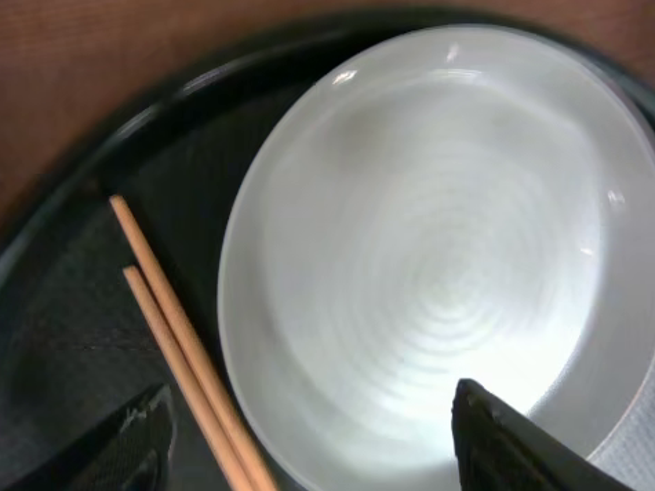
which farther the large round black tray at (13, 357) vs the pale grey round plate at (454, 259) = the pale grey round plate
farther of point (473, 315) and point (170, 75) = point (473, 315)
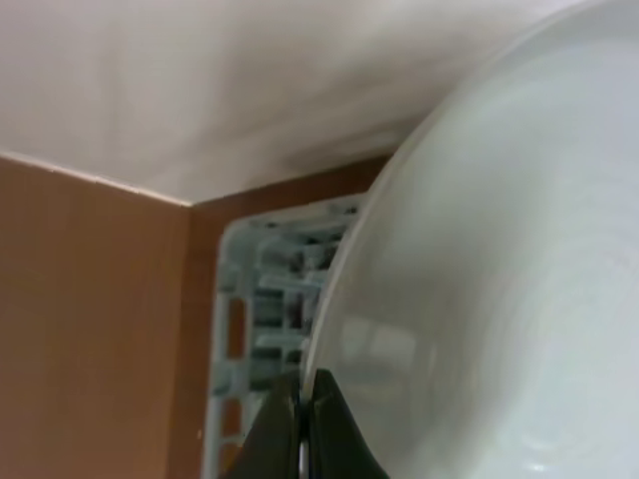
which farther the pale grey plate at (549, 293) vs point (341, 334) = the pale grey plate at (549, 293)
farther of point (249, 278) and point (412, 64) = point (249, 278)
